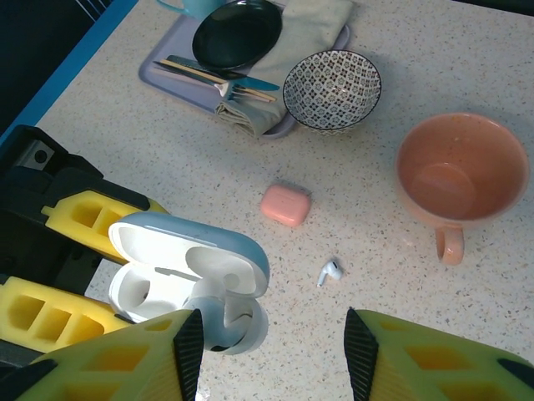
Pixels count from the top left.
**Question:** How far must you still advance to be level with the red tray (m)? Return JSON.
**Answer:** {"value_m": null}

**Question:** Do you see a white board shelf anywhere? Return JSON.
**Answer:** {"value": false}

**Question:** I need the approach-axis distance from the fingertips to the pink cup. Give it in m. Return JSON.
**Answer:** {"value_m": 0.282}

